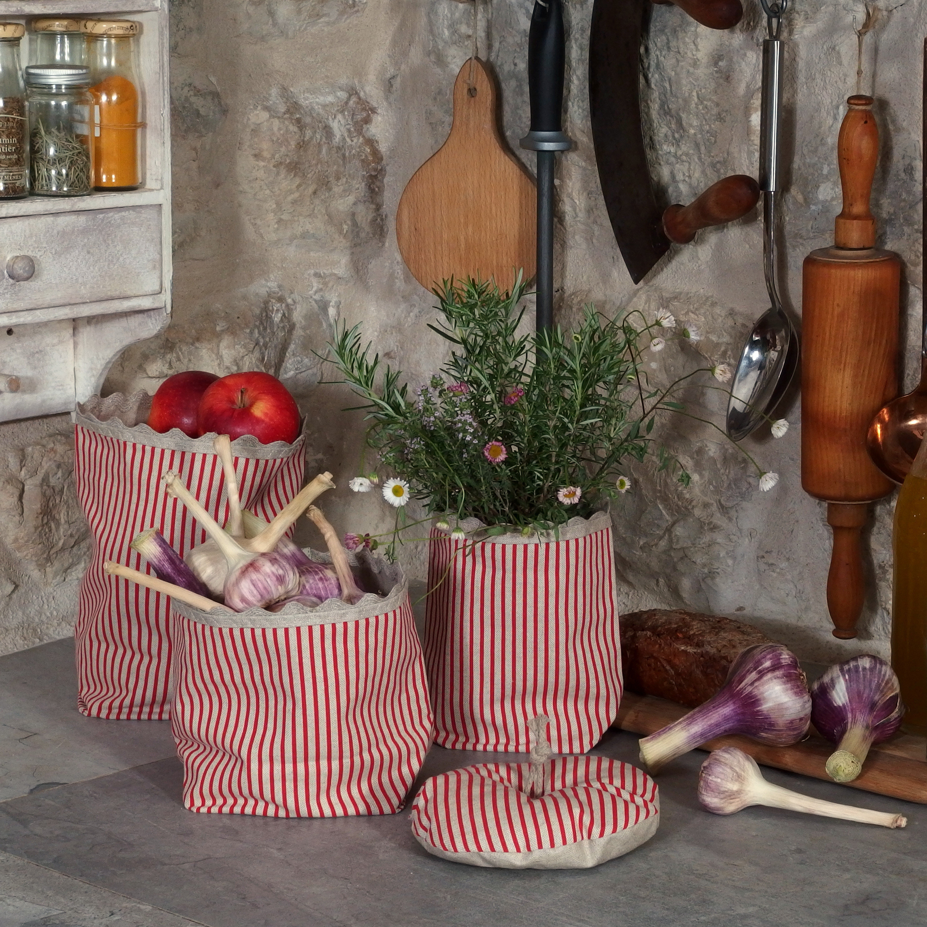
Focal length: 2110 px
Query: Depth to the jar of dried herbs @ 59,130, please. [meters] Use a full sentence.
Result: The jar of dried herbs @ 59,130 lies at roughly 1.635 m from the camera.
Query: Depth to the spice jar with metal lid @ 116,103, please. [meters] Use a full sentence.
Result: The spice jar with metal lid @ 116,103 lies at roughly 1.657 m from the camera.
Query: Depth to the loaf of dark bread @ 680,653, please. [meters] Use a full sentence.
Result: The loaf of dark bread @ 680,653 lies at roughly 1.677 m from the camera.
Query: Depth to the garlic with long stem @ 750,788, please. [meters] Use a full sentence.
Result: The garlic with long stem @ 750,788 lies at roughly 1.528 m from the camera.
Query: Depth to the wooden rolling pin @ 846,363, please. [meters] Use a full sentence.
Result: The wooden rolling pin @ 846,363 lies at roughly 1.646 m from the camera.
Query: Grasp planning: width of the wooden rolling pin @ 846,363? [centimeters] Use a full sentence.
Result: The wooden rolling pin @ 846,363 measures 7.2 cm across.
